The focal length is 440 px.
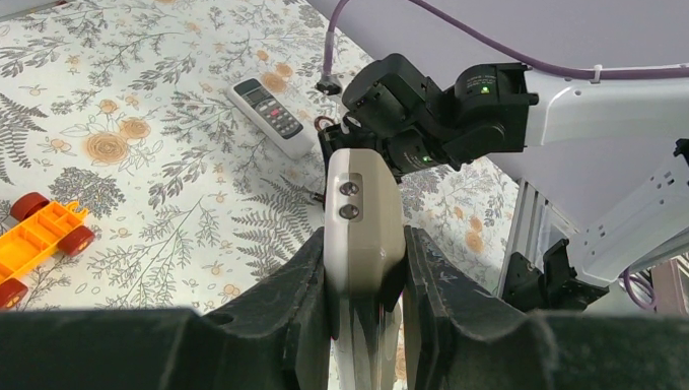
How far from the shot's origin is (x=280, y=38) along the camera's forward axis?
73.0 cm

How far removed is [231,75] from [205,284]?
0.313 metres

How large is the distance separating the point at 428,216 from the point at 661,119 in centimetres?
37.2

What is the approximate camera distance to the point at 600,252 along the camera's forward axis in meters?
0.509

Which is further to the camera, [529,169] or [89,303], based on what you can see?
[529,169]

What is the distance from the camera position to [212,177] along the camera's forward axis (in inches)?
20.82

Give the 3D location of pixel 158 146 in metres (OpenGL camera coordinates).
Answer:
(-0.211, 0.056, -0.515)

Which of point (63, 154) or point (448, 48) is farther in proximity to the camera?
point (448, 48)

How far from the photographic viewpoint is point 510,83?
37.3 centimetres

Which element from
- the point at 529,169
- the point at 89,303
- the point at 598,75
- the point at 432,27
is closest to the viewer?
the point at 598,75

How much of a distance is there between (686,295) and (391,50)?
887 mm

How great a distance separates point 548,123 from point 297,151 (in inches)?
13.15

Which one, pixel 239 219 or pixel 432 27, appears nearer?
pixel 239 219

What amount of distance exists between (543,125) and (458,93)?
3.17 inches

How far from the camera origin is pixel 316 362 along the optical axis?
0.286 feet

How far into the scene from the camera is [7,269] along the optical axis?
1.208 ft

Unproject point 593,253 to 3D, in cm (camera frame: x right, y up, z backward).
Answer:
(30.9, -7.3, -51.8)

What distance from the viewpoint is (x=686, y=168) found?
0.404 meters

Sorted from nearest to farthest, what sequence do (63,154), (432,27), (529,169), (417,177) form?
(63,154)
(417,177)
(432,27)
(529,169)

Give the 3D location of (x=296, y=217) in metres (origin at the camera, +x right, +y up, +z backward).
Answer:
(-0.059, -0.028, -0.559)

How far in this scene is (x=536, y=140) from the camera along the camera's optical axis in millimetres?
381

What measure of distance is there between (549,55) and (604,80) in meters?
0.411

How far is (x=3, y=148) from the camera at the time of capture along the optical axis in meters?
0.435
